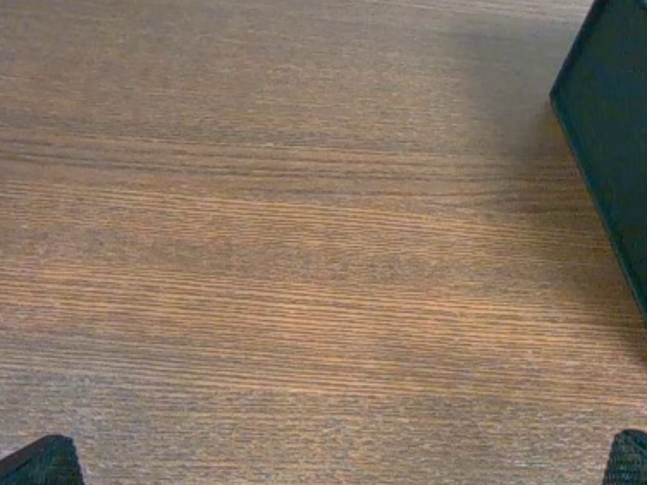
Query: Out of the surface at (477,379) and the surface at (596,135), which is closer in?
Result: surface at (477,379)
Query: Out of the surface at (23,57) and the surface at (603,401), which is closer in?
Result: surface at (603,401)
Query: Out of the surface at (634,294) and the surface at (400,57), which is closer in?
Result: surface at (634,294)
